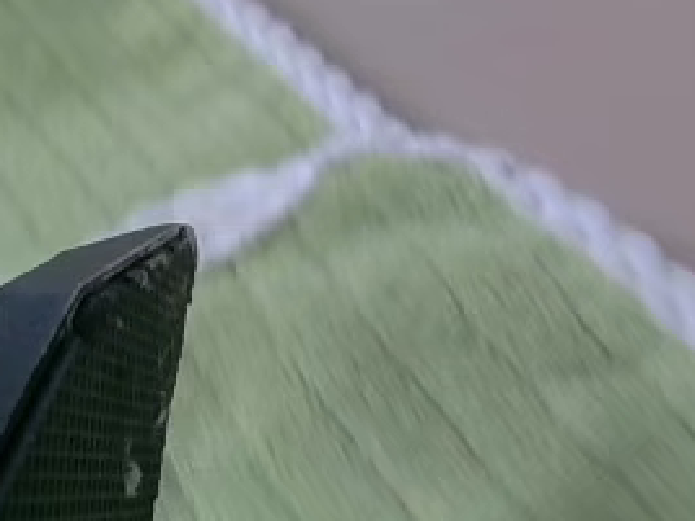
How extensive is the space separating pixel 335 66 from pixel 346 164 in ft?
0.123

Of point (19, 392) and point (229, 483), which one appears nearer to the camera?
point (19, 392)

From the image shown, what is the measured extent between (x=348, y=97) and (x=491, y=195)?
0.040 m

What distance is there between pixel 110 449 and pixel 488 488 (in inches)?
3.38

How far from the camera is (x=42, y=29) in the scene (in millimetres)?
237

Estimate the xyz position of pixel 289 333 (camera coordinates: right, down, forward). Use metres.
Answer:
(-0.009, 0.012, 0.174)

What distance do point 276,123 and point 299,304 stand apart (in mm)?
48

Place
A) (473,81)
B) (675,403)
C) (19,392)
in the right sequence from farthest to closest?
(473,81), (675,403), (19,392)

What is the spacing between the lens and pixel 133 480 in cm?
8.5

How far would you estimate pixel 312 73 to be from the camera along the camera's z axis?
0.703ft

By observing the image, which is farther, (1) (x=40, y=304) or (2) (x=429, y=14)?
(2) (x=429, y=14)

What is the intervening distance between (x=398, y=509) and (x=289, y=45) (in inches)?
4.27

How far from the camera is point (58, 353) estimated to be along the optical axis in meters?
0.071

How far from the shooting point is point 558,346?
0.541ft

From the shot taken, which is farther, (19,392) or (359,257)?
(359,257)

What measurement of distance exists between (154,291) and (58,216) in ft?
0.395

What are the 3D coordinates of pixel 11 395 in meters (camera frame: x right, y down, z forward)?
(-0.021, 0.008, 0.067)

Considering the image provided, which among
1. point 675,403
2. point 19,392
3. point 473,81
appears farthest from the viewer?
point 473,81

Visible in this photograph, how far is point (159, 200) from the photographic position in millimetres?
201

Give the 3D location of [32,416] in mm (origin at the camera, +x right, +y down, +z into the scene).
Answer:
(-20, 10, 67)

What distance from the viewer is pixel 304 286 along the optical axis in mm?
178

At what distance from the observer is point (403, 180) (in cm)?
18.8

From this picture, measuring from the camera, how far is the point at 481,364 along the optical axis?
0.541ft
